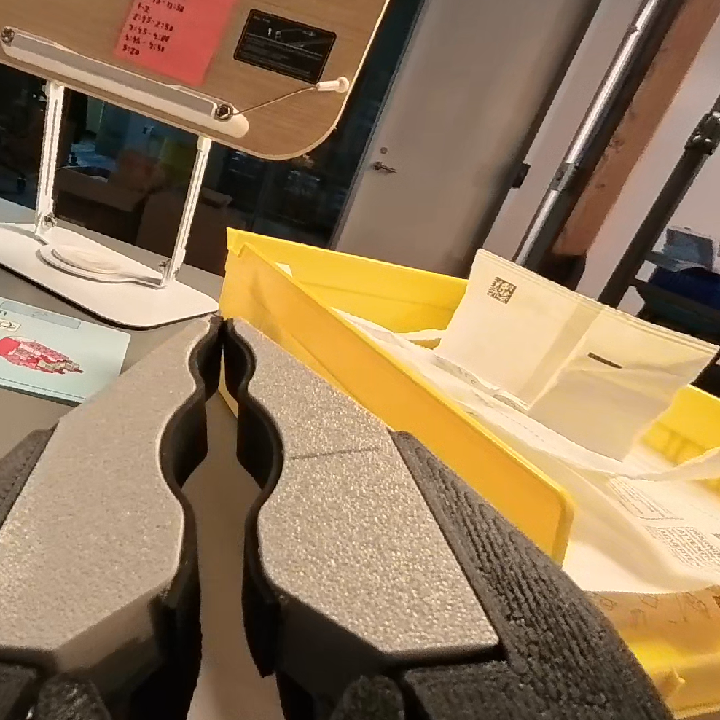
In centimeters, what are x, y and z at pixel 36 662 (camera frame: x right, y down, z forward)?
(-3.5, 3.3, 5.6)

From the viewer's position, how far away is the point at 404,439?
0.099 m

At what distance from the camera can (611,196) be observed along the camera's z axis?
114.43 inches

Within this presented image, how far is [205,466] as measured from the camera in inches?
11.60

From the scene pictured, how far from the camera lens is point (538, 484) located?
0.169 m

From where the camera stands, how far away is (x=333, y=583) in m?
0.072

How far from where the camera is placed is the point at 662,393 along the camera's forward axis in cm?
29.9

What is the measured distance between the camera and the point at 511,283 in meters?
0.324

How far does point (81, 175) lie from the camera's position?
2.774m

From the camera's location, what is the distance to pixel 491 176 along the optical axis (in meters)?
4.209
